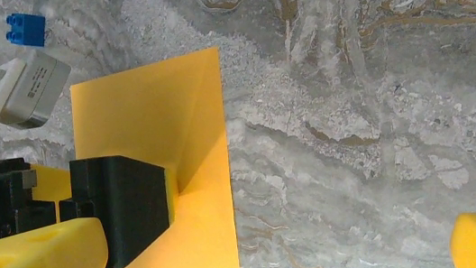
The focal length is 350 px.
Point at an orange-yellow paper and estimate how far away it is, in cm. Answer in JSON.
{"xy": [157, 113], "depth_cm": 26.1}
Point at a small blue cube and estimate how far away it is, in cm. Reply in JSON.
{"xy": [28, 27], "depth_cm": 35.2}
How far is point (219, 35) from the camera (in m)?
0.223
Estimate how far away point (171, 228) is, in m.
0.255
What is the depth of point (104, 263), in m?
0.095
